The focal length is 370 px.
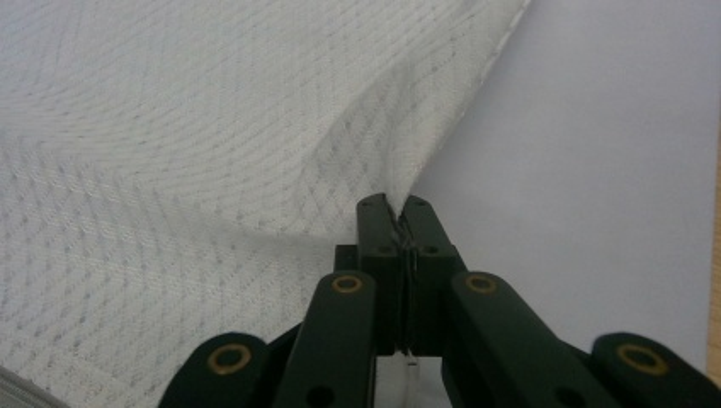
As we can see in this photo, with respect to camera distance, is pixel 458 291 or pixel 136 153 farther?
pixel 136 153

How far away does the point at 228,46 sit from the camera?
0.551 ft

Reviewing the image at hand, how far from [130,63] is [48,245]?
90mm

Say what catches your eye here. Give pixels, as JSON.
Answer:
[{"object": "mesh", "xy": [186, 128]}]

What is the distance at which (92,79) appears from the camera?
16.7 cm

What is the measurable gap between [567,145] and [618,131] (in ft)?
0.079

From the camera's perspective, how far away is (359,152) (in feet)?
0.413

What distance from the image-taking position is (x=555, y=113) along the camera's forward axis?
159 millimetres

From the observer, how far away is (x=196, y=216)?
12.1 centimetres

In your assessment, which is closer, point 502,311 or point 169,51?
point 502,311

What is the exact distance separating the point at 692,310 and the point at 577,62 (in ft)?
0.364

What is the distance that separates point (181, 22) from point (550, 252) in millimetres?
190

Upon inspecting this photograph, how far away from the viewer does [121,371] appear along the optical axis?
10.1cm

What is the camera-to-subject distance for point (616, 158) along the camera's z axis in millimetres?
151

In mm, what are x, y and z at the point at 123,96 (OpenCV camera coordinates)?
(-105, -48, 163)

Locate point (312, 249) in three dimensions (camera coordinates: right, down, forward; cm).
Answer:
(-1.5, 1.4, 11.6)

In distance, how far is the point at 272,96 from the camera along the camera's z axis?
158mm
